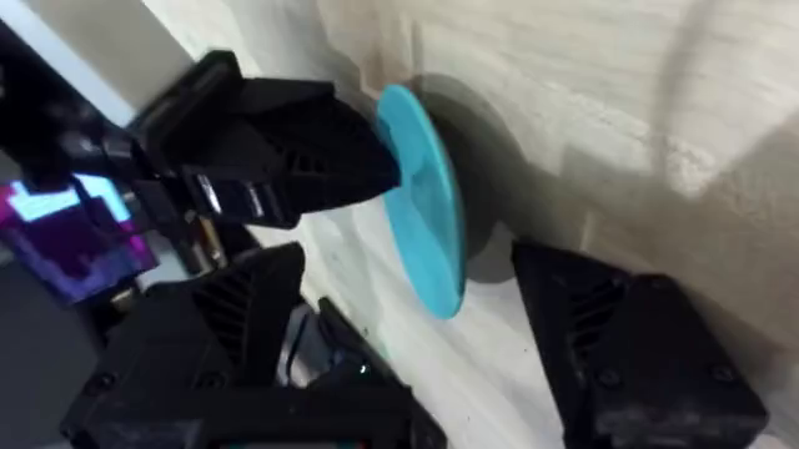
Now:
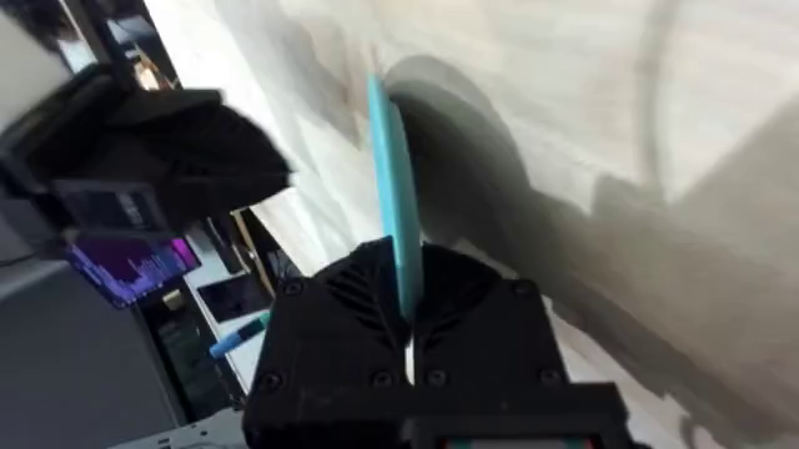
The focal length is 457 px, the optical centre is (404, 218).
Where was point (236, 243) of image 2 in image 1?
[200, 244]
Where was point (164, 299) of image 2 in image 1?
[113, 300]
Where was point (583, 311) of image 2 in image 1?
hidden
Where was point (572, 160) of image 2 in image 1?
[631, 141]
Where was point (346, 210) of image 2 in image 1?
hidden
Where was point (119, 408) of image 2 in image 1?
[56, 415]
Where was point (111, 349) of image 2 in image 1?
[52, 351]
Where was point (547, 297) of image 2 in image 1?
hidden
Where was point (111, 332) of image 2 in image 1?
[53, 333]
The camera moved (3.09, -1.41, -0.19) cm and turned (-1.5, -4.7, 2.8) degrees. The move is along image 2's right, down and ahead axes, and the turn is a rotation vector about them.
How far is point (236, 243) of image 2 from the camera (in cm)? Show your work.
Same point in image 1: (200, 244)
Lens distortion: small
With the camera's turn undone = (200, 244) rotated by (1.5, 4.7, -2.8) degrees = (245, 240)
Parallax in x = 245 − 236 = 9 px, too small to triangulate
Depth by eye ≈ 174.0 cm
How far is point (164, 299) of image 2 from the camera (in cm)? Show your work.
Same point in image 1: (113, 300)
Lens distortion: small
With the camera's turn undone = (113, 300) rotated by (1.5, 4.7, -2.8) degrees = (168, 297)
Parallax in x = 168 − 164 = 4 px, too small to triangulate
Depth by eye ≈ 276.0 cm
